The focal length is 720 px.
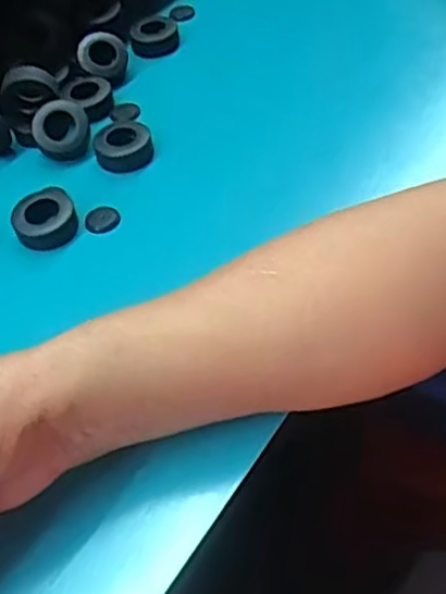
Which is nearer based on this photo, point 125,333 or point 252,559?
point 125,333

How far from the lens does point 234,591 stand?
50.6 cm

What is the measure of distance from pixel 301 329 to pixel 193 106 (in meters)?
0.45

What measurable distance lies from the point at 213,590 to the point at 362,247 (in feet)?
1.00

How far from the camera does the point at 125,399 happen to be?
11.32 inches

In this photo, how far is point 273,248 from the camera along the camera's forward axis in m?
0.31

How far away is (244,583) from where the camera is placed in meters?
0.51

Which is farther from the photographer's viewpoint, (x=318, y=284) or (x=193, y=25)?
(x=193, y=25)

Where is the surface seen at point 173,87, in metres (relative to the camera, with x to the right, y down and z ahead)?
(-0.048, -0.203, 0.690)

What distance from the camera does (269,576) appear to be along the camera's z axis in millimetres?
514

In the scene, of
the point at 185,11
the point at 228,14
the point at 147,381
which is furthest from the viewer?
the point at 228,14

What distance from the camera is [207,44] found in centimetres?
67.9

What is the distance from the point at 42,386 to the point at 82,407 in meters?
0.02

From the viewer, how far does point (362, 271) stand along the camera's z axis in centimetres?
30.1

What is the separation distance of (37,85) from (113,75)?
83 mm

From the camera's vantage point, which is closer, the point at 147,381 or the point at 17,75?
the point at 147,381

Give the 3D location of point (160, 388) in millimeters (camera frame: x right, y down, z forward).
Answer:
(-25, 37, 291)

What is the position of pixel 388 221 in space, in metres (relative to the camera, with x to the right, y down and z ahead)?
(0.070, -0.032, 0.308)

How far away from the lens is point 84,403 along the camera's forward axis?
28.0 cm

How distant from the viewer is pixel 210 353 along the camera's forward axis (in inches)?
11.60

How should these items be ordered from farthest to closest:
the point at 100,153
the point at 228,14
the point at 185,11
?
the point at 228,14
the point at 185,11
the point at 100,153

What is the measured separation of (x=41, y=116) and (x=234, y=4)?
0.951ft

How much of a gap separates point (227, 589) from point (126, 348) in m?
0.29
